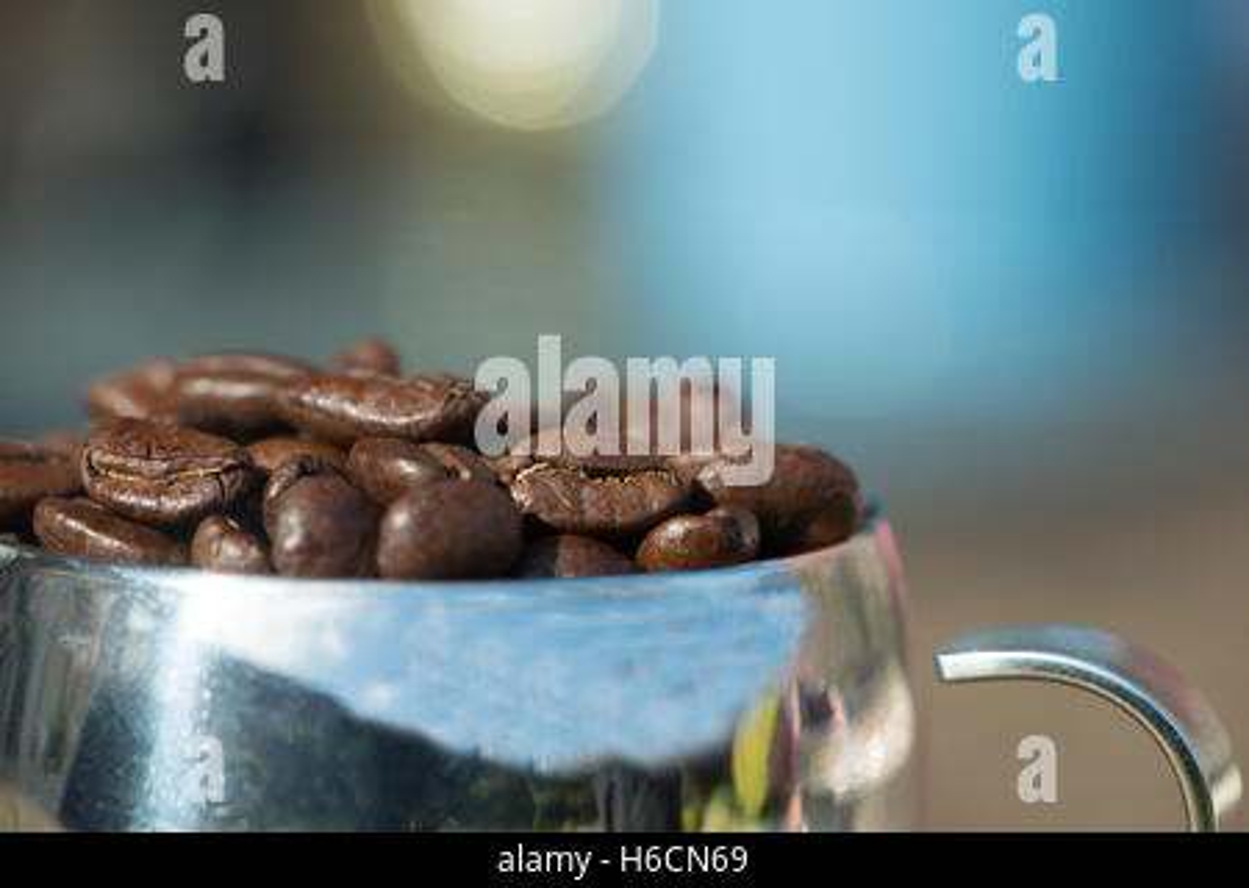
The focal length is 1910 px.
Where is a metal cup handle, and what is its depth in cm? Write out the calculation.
Pixel: (1122, 689)
Opposite edges: (964, 634), (1239, 770)
Apparent size = sqrt((1239 - 964)**2 + (770 - 634)**2) = 307 px
Physical size ~ 1.7 cm
Distance = focal length * physical size / apparent size = 1910 * 1.7 / 307 = 10.6 cm
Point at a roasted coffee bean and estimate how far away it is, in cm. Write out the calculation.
Pixel: (381, 406)
Opposite edges: (278, 406), (478, 409)
Apparent size = sqrt((478 - 278)**2 + (409 - 406)**2) = 200 px
Physical size ~ 1.2 cm
Distance = focal length * physical size / apparent size = 1910 * 1.2 / 200 = 11.5 cm
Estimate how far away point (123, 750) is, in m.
0.093
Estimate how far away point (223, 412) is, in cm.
12.3
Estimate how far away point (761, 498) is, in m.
0.110
